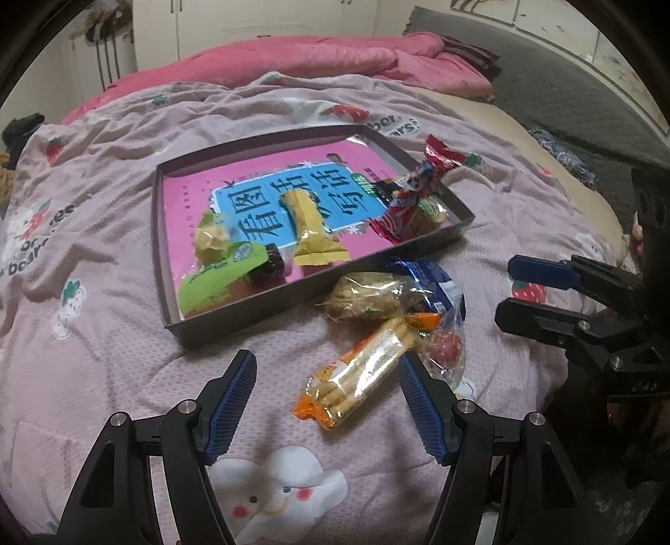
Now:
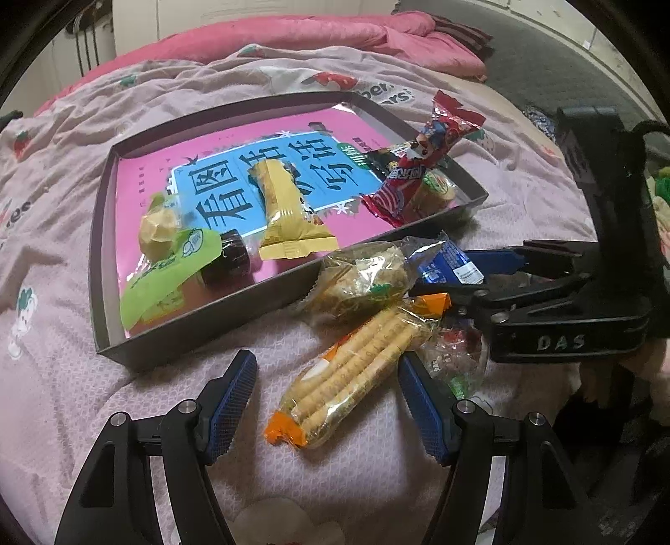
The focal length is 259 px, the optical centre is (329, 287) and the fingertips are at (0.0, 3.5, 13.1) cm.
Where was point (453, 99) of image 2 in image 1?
[440, 141]
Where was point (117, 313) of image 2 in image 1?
[175, 301]
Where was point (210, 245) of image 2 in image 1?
[257, 254]
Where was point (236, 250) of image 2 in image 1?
[275, 259]
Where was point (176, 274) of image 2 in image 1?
[228, 274]
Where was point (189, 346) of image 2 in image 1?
[234, 329]
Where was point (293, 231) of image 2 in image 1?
[318, 246]
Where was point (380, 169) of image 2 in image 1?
[385, 197]
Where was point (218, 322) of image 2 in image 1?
[257, 310]
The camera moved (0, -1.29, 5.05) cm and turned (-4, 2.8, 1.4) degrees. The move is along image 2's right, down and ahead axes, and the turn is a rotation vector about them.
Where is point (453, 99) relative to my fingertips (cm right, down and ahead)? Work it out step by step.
Same point in image 1: (440, 141)
Lens distortion: too large to triangulate
Estimated depth ≈ 12.1 cm
Right of the camera ≈ 8.1 cm
Down from the camera ≈ -12.3 cm
Offset = (right, down, depth) - fingertips = (8.1, -12.3, 12.1) - (0.0, 3.5, 13.1) = (8.1, -15.8, -1.0) cm
Would the fingertips close on that exact spot? no
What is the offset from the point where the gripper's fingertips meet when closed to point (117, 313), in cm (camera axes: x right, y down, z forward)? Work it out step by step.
Same point in image 1: (175, 301)
Lens distortion: too large to triangulate
Estimated depth ≈ 11.5 cm
Right of the camera ≈ -12.6 cm
Down from the camera ≈ 1.5 cm
Offset = (right, down, depth) - fingertips = (-12.6, 1.5, 11.5) - (0.0, 3.5, 13.1) = (-12.6, -2.0, -1.6) cm
Would the fingertips close on that exact spot? no
